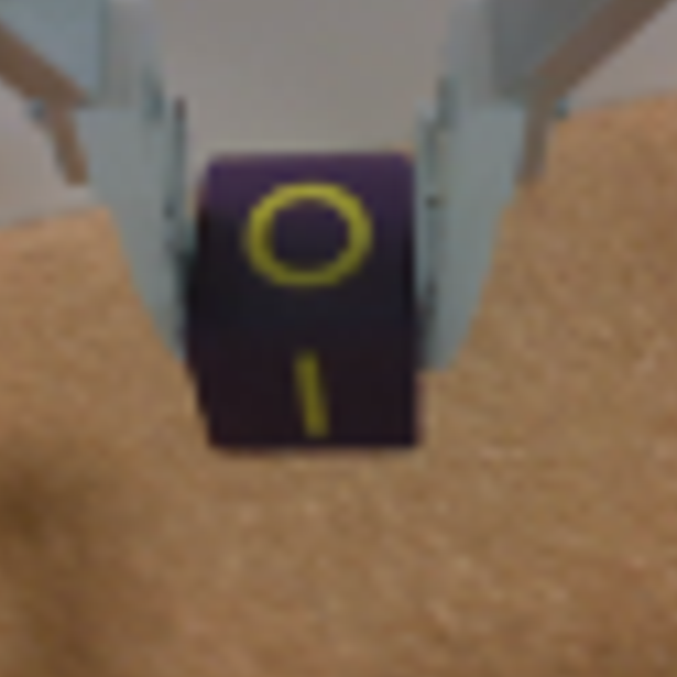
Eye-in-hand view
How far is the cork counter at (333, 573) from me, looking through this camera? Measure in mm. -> 386 mm
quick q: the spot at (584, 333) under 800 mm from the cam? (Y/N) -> Y
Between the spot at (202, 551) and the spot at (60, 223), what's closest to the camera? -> the spot at (202, 551)
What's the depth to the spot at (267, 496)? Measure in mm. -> 408 mm
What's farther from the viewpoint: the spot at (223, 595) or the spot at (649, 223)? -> the spot at (649, 223)
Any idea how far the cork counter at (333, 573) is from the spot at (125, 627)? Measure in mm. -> 69 mm
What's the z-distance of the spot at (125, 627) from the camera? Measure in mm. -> 378 mm
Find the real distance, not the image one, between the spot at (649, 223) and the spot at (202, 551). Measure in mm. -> 239 mm
